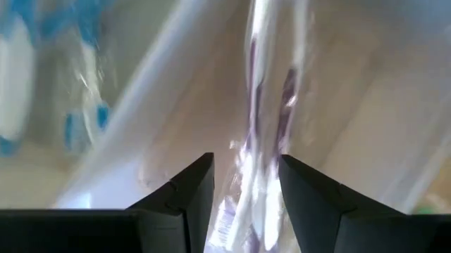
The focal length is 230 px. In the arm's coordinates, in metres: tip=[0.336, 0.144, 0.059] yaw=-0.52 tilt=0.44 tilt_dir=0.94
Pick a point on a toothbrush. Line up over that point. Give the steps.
Toothbrush: pixel (17, 39)
Where the gripper would land: (238, 162)
Offset right in the image ≈ -0.111 m
Offset up in the image ≈ 0.062 m
Image right, in the arm's axes = (cos(yaw), sin(yaw)) = (cos(-0.52), sin(-0.52)) = (0.868, -0.497)
Image up, in the arm's axes = (-sin(yaw), cos(yaw)) = (0.497, 0.868)
Move = offset right × image right + offset up × image up = -0.111 × (0.868, -0.497) + 0.062 × (0.497, 0.868) = (-0.066, 0.109) m
Goal = tip + move = (0.336, 0.144) + (-0.066, 0.109) = (0.270, 0.253) m
Distance to move = √((-0.066)² + 0.109²) = 0.127 m
Already lined up (within 0.02 m)? 0.127 ≥ 0.02, so no
